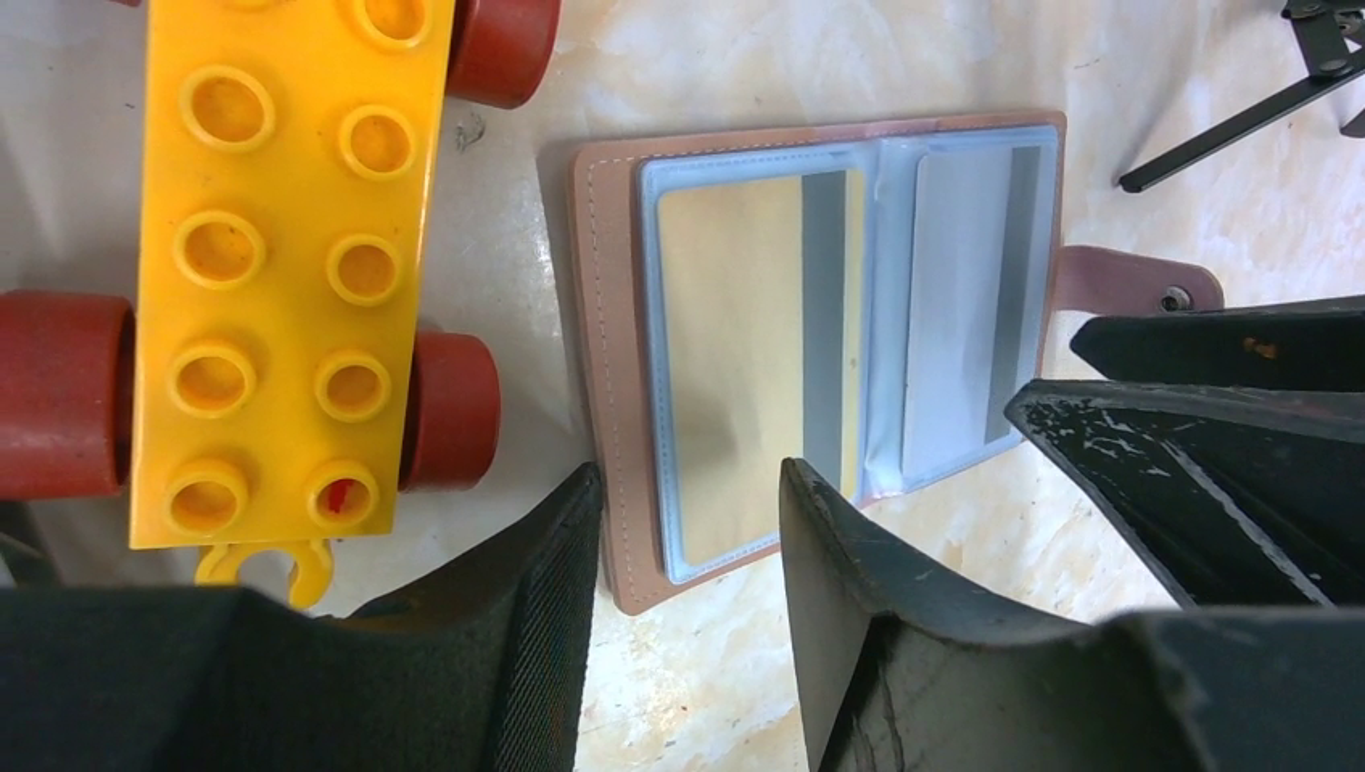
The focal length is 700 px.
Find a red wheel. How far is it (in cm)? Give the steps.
Location: (63, 330)
Opposite edges: (66, 295), (66, 496)
Apparent size = 496 - 295 = 201 px
True size ≈ 2.5 cm
Depth = focal length * true size / apparent size = 700 * 2.5 / 201 = 8.7 cm
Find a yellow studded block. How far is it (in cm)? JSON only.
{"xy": [296, 84], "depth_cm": 8.2}
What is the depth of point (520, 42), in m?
0.098
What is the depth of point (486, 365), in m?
0.112
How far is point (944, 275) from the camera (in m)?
0.188
